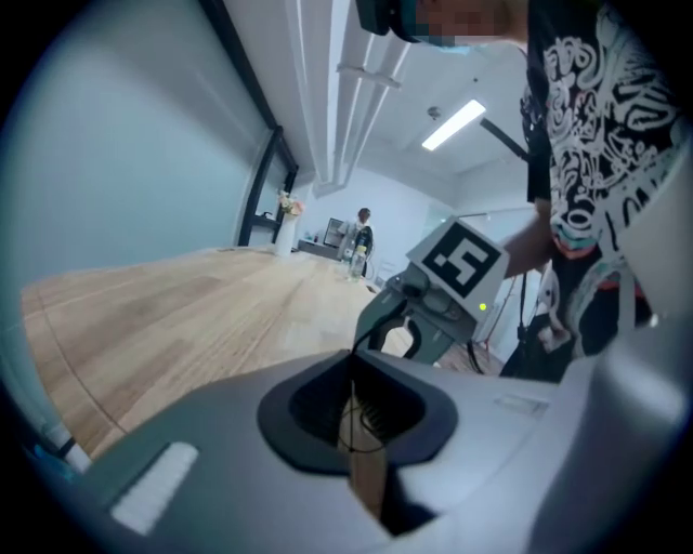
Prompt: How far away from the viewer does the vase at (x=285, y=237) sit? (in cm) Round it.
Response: About 89 cm.

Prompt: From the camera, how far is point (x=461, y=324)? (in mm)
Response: About 139 mm.

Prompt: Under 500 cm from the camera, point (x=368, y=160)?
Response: Yes.

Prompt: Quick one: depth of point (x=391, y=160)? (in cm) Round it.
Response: About 352 cm.

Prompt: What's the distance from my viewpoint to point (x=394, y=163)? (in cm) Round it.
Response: About 354 cm.

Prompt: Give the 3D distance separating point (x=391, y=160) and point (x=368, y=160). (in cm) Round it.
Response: About 58 cm.

